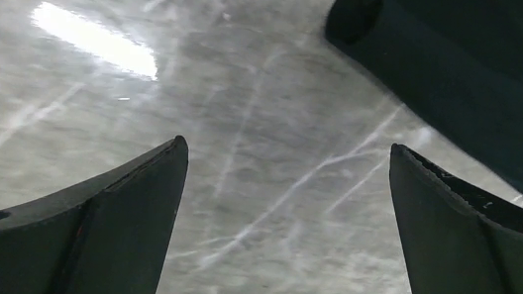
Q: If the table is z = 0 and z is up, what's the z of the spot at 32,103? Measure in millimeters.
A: 0 mm
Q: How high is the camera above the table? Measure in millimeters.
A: 205 mm
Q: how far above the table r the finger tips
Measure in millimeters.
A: 73 mm
